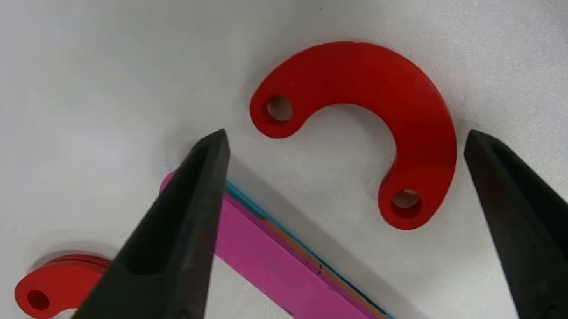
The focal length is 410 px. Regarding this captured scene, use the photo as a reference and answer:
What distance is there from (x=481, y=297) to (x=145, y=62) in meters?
0.143

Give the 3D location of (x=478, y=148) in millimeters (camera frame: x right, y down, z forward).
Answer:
(54, -3, 111)

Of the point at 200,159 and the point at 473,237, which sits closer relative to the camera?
the point at 200,159

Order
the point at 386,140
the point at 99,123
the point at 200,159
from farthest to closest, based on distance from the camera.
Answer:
the point at 99,123 → the point at 386,140 → the point at 200,159

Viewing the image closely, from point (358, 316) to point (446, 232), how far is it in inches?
1.65

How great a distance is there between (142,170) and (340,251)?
0.257 ft

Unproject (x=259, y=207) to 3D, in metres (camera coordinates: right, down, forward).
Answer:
(-0.008, 0.017, 0.149)

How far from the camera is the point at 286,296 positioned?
14.4cm

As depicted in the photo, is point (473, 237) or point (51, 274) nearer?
point (473, 237)

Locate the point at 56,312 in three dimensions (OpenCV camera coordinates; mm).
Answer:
(-92, 62, 174)

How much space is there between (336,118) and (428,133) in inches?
1.17

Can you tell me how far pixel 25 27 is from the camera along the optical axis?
151 millimetres

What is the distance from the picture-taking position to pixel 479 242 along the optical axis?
134 millimetres

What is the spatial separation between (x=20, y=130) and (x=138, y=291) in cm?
11.9

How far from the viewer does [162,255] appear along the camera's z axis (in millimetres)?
86

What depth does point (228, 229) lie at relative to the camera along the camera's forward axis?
0.465 feet

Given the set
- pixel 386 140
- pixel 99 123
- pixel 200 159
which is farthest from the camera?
pixel 99 123

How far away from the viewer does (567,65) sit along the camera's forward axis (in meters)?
0.114

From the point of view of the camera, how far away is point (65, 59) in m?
0.150

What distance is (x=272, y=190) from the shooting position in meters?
0.146

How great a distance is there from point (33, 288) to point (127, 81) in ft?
0.312

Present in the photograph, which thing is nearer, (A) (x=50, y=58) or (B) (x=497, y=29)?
(B) (x=497, y=29)

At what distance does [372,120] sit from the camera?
132 millimetres
